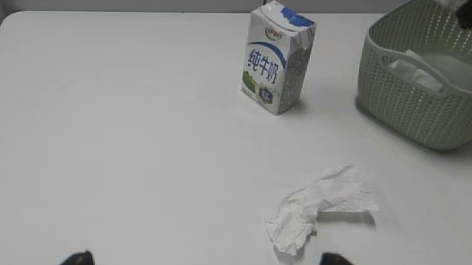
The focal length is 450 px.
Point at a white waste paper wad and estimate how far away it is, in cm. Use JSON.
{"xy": [338, 190], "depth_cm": 42.9}
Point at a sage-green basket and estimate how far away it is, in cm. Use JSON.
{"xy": [444, 117], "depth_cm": 44.8}
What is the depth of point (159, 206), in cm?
44.2
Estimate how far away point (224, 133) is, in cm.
51.1
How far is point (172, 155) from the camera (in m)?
0.488
